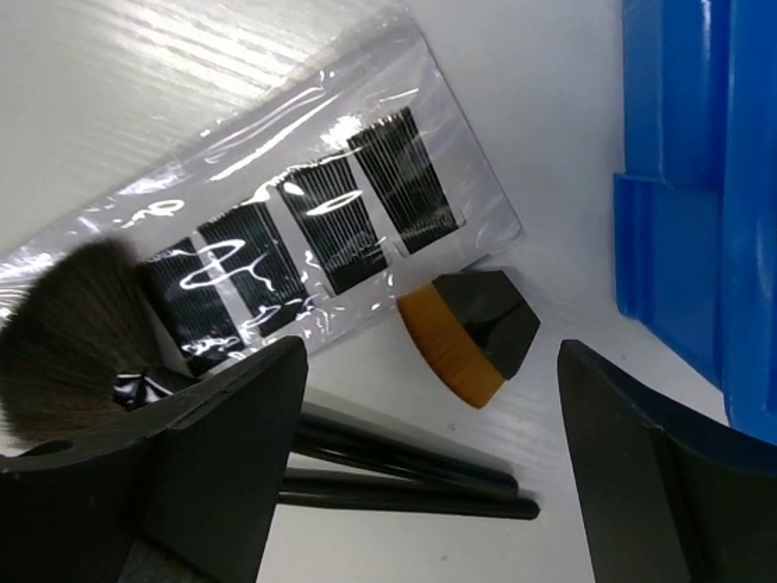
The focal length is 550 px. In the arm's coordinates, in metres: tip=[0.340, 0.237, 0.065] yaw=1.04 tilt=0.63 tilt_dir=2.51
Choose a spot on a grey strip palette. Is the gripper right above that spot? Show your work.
Grey strip palette: pixel (292, 235)
Where the gripper would land: (426, 315)
Offset right in the image ≈ -0.045 m
Offset up in the image ≈ 0.023 m
Image right, in the arm's axes = (cos(yaw), sin(yaw)) = (cos(1.04), sin(1.04)) = (0.506, 0.862)
Image up, in the arm's axes = (-sin(yaw), cos(yaw)) = (-0.862, 0.506)
Move = offset right · image right + offset up · image up = -0.045 · (0.506, 0.862) + 0.023 · (-0.862, 0.506) = (-0.043, -0.027) m
New position = tip + move = (0.340, 0.237) + (-0.043, -0.027) = (0.297, 0.210) m
Distance to move = √((-0.043)² + (-0.027)²) = 0.051 m
Lined up (within 0.02 m)? 0.051 ≥ 0.02, so no
